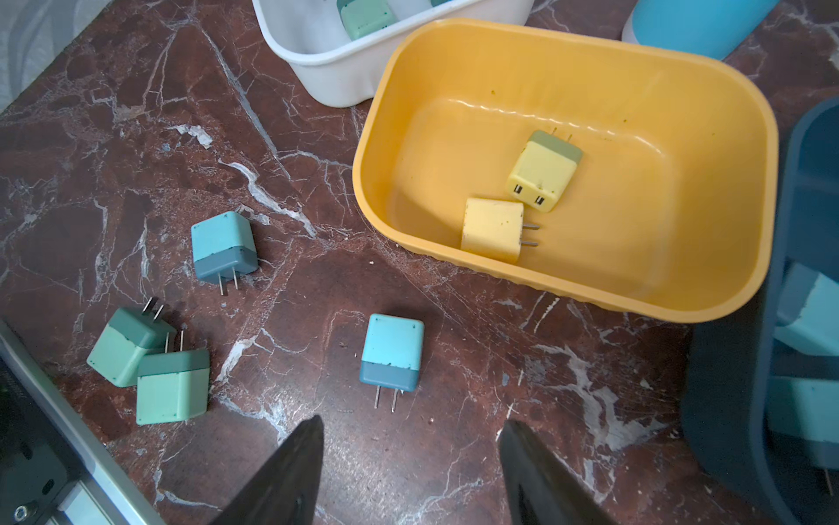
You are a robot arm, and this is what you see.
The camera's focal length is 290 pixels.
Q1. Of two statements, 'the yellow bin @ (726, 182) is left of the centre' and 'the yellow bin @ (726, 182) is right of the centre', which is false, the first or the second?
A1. The first

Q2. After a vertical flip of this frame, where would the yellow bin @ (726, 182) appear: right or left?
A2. Right

